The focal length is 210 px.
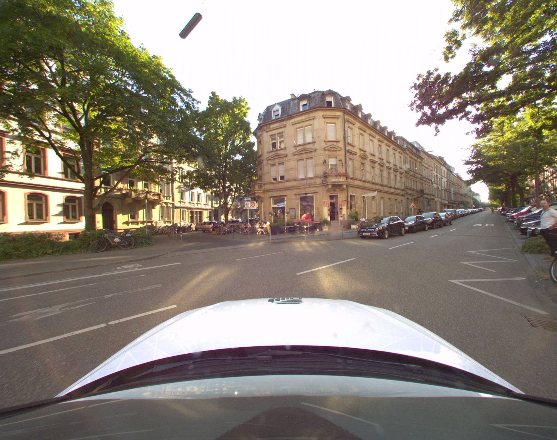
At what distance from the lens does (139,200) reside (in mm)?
26718

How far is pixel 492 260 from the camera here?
672 centimetres

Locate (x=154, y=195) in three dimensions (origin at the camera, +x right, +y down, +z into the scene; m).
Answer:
(-17.27, -3.07, 28.10)

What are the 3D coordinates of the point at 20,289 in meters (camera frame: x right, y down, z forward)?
(-6.76, 1.80, 5.39)

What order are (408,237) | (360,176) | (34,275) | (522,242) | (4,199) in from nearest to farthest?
(34,275), (522,242), (408,237), (4,199), (360,176)

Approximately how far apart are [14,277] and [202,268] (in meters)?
6.18

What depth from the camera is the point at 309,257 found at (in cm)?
800

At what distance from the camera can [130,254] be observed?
1053 centimetres

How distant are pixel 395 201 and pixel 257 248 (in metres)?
27.8

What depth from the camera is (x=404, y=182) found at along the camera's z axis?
35.3 metres

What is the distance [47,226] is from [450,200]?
91.9m

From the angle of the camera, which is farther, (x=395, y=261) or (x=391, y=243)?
(x=391, y=243)

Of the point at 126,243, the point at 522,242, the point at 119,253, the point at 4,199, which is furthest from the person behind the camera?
the point at 4,199

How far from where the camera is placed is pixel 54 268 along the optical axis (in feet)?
25.7

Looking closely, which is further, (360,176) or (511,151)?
(360,176)

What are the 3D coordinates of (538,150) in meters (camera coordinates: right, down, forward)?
(18.15, -4.77, 14.75)

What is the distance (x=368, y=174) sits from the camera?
2567 cm

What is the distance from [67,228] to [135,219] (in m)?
7.40

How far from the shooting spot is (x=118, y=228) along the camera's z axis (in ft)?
77.9

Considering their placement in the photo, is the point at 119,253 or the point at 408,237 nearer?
the point at 119,253

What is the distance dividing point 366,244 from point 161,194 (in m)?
28.1

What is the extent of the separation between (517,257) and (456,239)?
526 centimetres

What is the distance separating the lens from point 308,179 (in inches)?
868
